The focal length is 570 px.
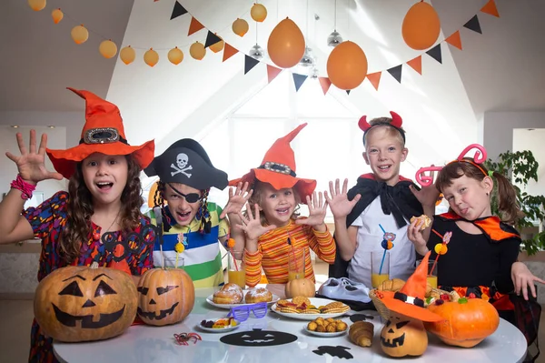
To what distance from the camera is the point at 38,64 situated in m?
5.63

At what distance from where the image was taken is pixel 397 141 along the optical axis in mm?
2672

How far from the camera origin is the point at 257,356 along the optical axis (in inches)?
55.4

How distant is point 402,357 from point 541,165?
7624 mm

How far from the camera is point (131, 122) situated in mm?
7371

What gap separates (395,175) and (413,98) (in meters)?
6.11

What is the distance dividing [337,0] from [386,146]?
4.50 meters

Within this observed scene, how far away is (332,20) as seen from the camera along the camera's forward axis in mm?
7766

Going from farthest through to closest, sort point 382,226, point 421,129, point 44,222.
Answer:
point 421,129 > point 382,226 > point 44,222

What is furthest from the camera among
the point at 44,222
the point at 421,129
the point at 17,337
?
the point at 421,129

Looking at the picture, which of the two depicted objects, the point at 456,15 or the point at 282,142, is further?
the point at 456,15

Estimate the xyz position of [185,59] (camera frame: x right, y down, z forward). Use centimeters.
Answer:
(-106, -149, 695)

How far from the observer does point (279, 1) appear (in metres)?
7.50

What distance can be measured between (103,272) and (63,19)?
404 centimetres

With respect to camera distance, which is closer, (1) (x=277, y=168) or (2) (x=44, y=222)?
(2) (x=44, y=222)

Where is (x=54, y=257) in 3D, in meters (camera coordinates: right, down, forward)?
(-0.78, 0.27, 2.02)

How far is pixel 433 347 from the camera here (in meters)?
1.49

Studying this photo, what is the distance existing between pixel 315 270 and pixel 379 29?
11.7 ft

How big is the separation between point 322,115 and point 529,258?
537cm

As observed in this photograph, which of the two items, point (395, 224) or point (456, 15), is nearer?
point (395, 224)

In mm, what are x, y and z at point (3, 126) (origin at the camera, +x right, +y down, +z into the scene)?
(-3383, -696, 7117)

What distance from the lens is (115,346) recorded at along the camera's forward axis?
59.1 inches

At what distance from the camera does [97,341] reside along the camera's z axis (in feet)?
5.07
